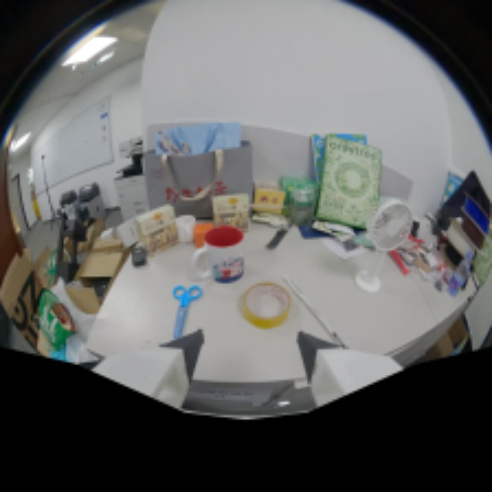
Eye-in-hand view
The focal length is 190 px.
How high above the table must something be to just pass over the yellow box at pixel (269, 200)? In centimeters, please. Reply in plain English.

Its top is 10.3 cm up.

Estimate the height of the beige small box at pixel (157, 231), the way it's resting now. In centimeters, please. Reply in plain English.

It's 11.2 cm tall.

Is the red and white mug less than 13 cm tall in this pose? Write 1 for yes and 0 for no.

1

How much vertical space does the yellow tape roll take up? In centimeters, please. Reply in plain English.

It stands 3.2 cm high.

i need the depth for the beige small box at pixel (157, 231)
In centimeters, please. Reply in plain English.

Roughly 45.4 cm from the viewpoint.

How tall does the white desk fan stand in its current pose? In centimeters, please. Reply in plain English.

I'd say 20.1 cm.

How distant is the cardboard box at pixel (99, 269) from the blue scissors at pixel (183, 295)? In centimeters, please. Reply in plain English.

They're about 135.1 cm apart.

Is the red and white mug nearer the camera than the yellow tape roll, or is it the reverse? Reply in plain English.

Going with the yellow tape roll.

